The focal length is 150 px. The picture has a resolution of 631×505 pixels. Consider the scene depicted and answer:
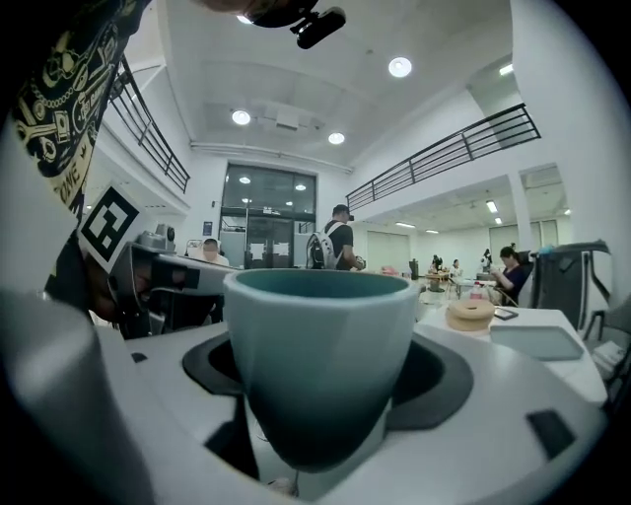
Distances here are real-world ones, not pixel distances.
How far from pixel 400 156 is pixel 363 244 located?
3700mm

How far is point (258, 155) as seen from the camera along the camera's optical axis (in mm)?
4688

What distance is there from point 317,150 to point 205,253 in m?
5.476

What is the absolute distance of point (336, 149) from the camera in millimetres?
5150

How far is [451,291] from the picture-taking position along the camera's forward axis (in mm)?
4050

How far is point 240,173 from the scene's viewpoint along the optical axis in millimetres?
4752

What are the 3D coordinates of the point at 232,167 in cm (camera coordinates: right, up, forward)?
(-324.1, 299.6, 462.3)

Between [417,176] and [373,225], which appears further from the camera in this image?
[373,225]

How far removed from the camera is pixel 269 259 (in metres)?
5.051

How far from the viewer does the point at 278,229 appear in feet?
17.266

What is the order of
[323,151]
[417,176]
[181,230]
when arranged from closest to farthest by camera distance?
[417,176]
[181,230]
[323,151]

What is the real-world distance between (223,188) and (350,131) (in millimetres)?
4771

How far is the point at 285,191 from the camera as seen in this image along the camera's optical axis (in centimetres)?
547.5

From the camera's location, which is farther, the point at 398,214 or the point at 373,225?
the point at 373,225

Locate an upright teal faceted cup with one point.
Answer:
(321,345)

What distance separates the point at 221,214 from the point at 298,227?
2.790 meters

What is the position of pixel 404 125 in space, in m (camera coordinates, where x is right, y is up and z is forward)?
(2.523, 3.651, 3.311)

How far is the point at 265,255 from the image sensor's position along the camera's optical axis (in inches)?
197.16
